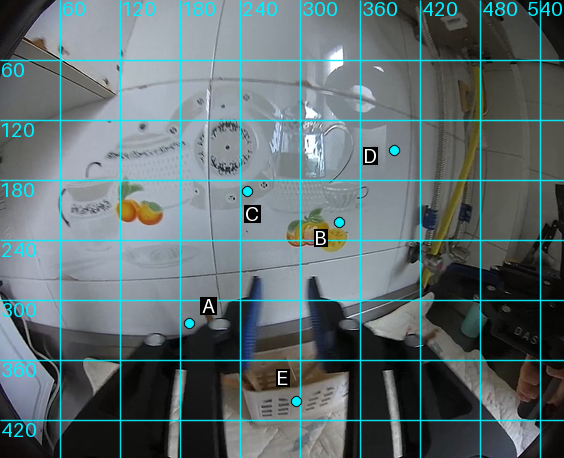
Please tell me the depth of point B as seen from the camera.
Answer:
31.6 cm
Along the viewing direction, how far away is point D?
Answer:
31.1 cm
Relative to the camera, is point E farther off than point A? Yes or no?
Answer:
no
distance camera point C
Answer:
26.0 cm
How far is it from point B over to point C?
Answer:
14.3 cm
